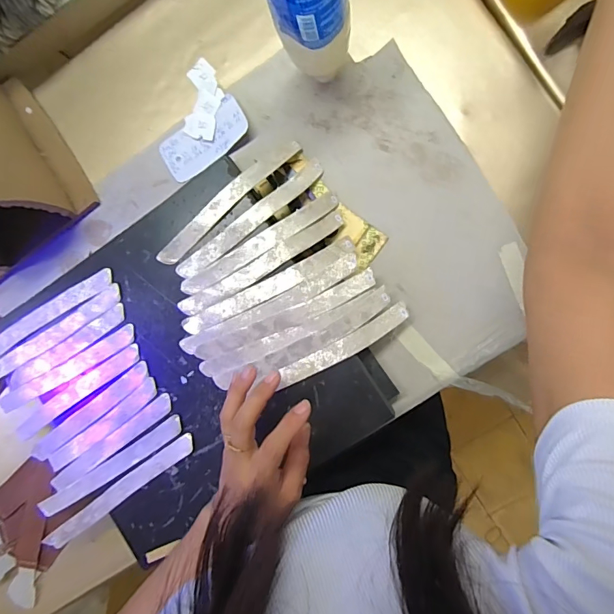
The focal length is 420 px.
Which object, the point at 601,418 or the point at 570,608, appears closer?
the point at 570,608

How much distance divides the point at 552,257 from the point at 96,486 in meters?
0.469

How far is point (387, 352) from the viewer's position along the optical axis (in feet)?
1.447

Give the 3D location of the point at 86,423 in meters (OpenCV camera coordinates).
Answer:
(-0.227, 0.120, 0.430)

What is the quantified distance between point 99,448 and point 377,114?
450 mm

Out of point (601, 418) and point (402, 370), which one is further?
point (402, 370)

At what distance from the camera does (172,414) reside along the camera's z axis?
1.384 feet

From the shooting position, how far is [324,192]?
1.447 feet

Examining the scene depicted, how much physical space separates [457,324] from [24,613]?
23.33 inches

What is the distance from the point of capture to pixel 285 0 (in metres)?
0.302

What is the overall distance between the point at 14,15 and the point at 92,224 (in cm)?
21.9

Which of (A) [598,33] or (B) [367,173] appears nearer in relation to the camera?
(A) [598,33]

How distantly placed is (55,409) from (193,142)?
0.319m

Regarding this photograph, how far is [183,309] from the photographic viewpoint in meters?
0.418

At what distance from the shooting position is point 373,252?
44.0 cm

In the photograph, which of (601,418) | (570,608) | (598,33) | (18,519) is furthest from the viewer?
(18,519)

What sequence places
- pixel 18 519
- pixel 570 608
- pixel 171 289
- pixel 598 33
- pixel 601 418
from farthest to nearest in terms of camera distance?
pixel 18 519, pixel 171 289, pixel 598 33, pixel 601 418, pixel 570 608

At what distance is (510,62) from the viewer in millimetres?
418

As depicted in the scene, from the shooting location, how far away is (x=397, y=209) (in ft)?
1.437

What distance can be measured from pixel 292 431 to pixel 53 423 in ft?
0.918

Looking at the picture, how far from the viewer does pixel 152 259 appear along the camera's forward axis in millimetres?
420

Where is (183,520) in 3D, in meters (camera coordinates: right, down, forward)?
(-0.125, 0.216, 0.422)

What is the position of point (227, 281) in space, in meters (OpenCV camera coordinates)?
(-0.078, -0.025, 0.411)
